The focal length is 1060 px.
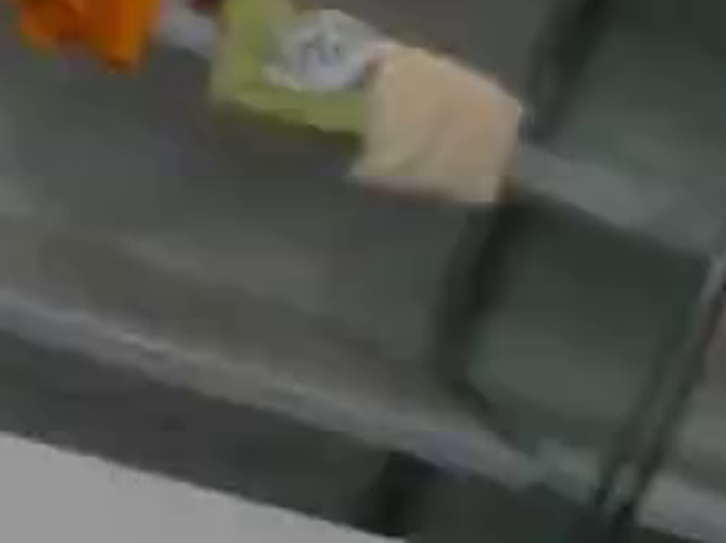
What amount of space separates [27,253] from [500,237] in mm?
775

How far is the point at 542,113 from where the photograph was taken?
1.765 meters

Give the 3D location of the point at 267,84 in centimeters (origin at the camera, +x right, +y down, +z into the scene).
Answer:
(-11.0, -20.6, 118.1)

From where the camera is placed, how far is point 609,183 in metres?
1.433

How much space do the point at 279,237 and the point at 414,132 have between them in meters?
0.445

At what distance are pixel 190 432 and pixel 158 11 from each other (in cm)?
75.1

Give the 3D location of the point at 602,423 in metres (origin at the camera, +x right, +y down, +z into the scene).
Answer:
(0.338, 0.226, 1.669)

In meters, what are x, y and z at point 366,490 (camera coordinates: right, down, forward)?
(-0.002, 0.368, 1.806)

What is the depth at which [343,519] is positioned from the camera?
180.3 centimetres

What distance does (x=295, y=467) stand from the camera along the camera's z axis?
1.744 metres

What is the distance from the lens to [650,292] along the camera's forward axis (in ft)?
5.634

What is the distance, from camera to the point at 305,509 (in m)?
1.770

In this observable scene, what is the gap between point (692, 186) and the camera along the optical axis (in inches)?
60.52

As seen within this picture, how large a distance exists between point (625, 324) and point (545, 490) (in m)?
0.355

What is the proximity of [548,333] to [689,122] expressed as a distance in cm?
37.5

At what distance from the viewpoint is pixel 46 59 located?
1455mm

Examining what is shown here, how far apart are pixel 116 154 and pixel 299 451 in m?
0.572

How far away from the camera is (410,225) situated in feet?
5.697
